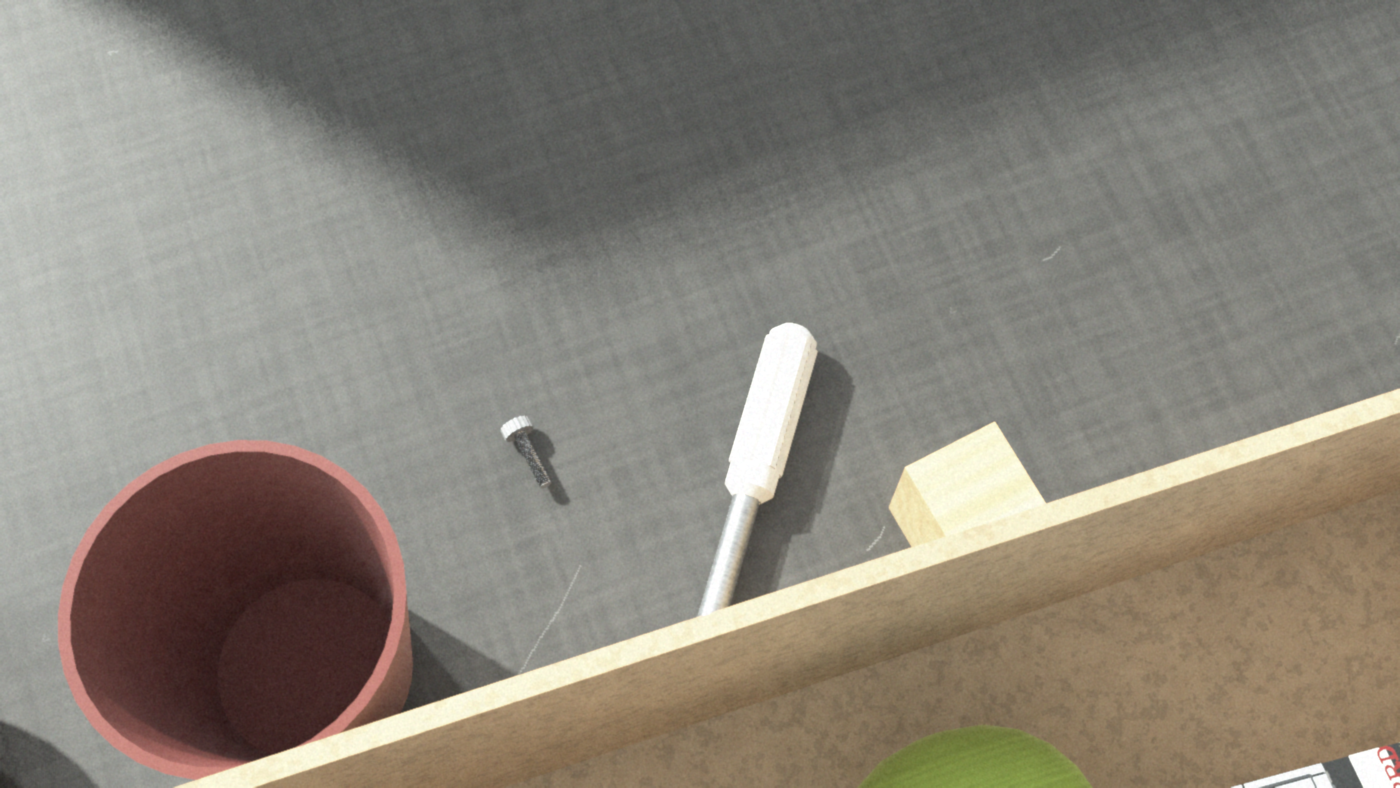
### What's the distance to the screwdriver at pixel x=760, y=450 from the camera position?
A) 28.6 centimetres
B) 48.1 centimetres
B) 48.1 centimetres

### What depth does the camera see the surface at x=204, y=461 at?
A) 68.5 centimetres
B) 40.6 centimetres
B) 40.6 centimetres

### does the camera sit more than 22 centimetres from the cup at pixel x=235, y=610
A) Yes
B) No
A) Yes

### how far away is the bolt at pixel x=519, y=435 from the camera in this shot
A) 49.2 centimetres
B) 28.2 centimetres
A) 49.2 centimetres

### quick check: the surface at x=1388, y=779 or the block at pixel x=962, y=488 closer to cam?
A) the surface at x=1388, y=779
B) the block at pixel x=962, y=488
A) the surface at x=1388, y=779

### Looking at this photo, what's the depth of the surface at x=1130, y=676?
A) 96.7 centimetres
B) 47.0 centimetres
B) 47.0 centimetres

